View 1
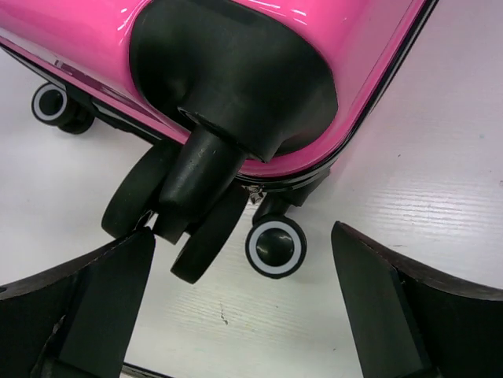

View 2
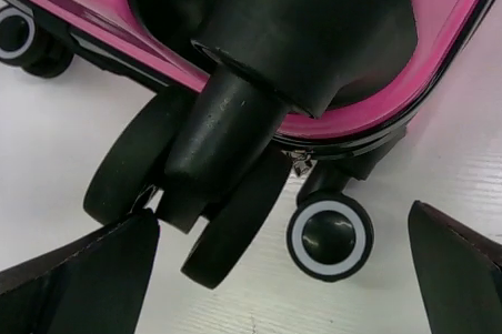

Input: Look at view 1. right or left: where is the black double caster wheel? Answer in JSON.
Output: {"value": "left"}
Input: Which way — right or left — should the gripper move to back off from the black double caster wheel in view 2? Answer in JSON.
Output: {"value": "right"}
